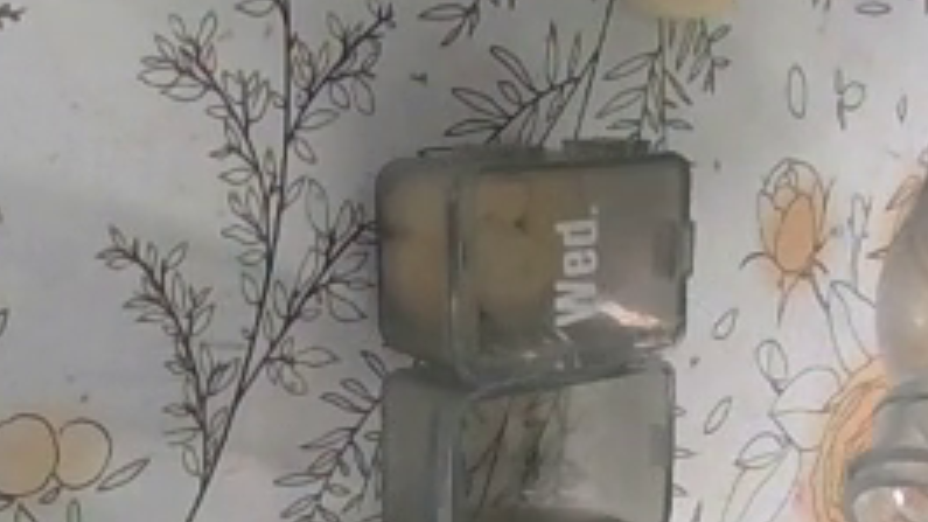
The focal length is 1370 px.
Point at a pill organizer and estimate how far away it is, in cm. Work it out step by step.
Pixel: (534, 261)
Edge pixels: (380, 271), (691, 253)
Size in the image = √((691 − 380)² + (271 − 253)²) = 312 px
Actual size ≈ 4.2 cm
Depth = focal length × actual size / size in the image = 1370 × 4.2 / 312 = 18.4 cm
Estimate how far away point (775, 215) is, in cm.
22.9
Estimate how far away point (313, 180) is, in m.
0.178
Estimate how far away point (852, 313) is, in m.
0.246
